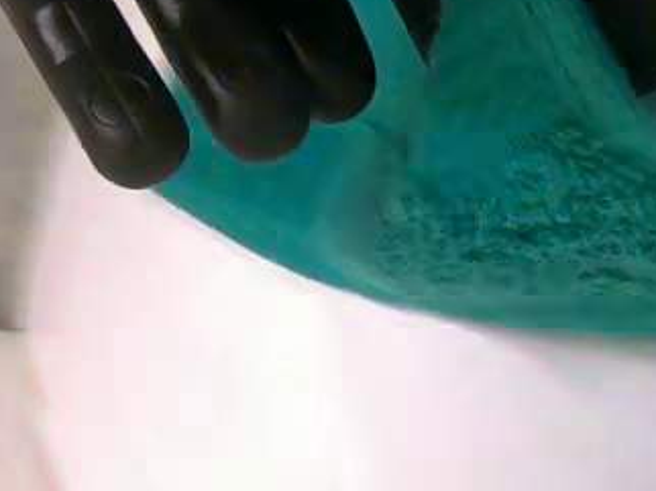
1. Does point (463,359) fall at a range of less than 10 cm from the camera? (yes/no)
no
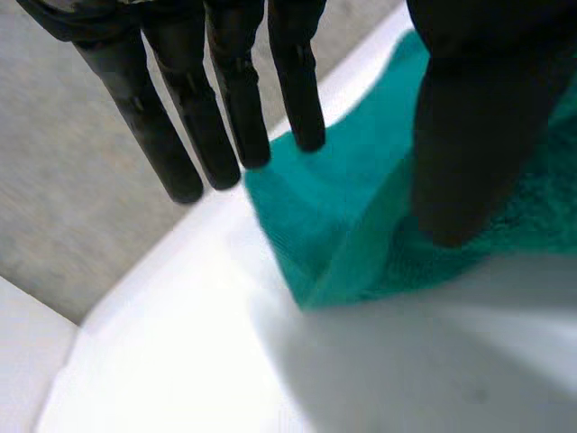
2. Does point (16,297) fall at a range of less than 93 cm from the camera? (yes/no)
yes
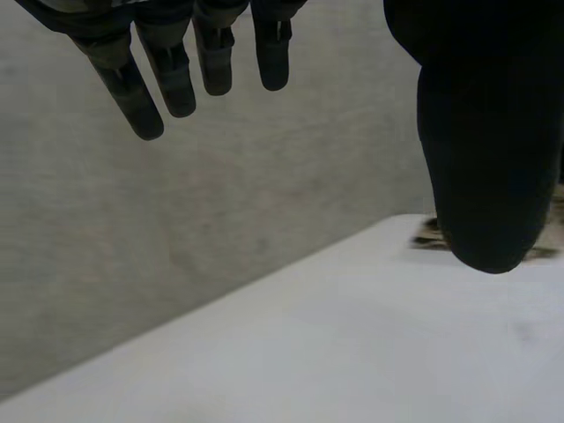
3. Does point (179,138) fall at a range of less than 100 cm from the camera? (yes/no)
yes
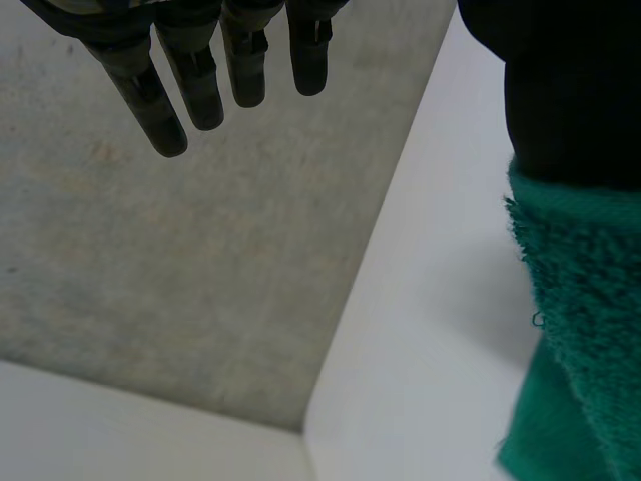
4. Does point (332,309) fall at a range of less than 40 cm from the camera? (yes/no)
no
